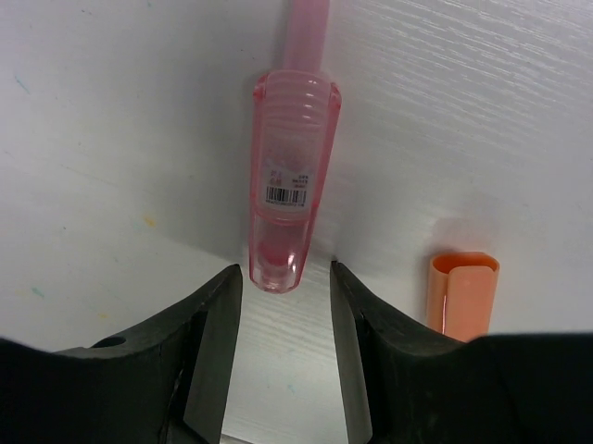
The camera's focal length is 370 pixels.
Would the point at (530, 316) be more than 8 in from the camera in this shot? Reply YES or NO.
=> NO.
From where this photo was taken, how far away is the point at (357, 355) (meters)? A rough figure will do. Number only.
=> 0.08
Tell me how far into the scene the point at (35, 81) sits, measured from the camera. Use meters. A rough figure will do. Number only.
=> 0.13
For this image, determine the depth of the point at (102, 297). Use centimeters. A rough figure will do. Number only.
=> 18
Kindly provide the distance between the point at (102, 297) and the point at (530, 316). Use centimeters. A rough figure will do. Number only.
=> 20
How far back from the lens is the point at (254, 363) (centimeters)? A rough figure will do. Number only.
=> 19
